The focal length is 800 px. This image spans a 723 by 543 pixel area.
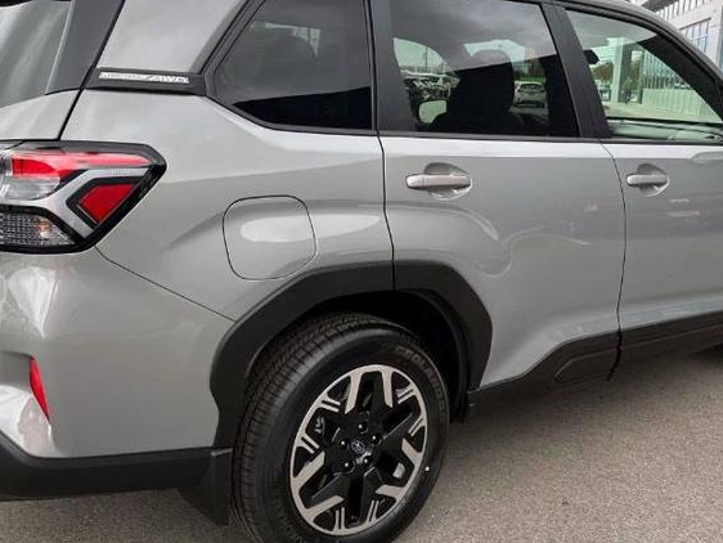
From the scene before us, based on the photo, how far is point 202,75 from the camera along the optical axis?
6.80 ft

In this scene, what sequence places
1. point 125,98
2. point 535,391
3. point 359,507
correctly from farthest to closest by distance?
point 535,391, point 359,507, point 125,98

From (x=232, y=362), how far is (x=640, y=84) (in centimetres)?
235

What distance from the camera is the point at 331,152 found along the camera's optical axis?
2253 millimetres

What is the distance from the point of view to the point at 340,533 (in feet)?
8.02

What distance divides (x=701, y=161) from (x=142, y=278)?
7.89 ft

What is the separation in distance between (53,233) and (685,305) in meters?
2.57

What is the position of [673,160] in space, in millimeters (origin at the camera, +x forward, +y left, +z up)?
(3174, -1245, 444)

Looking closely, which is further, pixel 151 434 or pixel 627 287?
pixel 627 287

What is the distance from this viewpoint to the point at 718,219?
11.0 feet

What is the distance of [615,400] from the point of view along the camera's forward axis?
3.84 m

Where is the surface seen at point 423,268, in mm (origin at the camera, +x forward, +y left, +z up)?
(2425, -189, 10)

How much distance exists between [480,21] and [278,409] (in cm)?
151

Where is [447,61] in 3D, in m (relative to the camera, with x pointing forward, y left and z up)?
(2.64, -0.28, 0.69)

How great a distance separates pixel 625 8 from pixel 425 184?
1.43m

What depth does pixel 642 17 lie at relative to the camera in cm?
328

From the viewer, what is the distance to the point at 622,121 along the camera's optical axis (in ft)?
10.3

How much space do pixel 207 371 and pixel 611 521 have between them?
1566 millimetres

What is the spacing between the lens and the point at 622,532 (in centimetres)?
271

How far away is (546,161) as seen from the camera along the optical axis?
2.76 m

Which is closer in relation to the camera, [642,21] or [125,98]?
[125,98]

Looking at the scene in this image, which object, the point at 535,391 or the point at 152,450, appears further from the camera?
the point at 535,391

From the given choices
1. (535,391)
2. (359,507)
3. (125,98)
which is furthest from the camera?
(535,391)
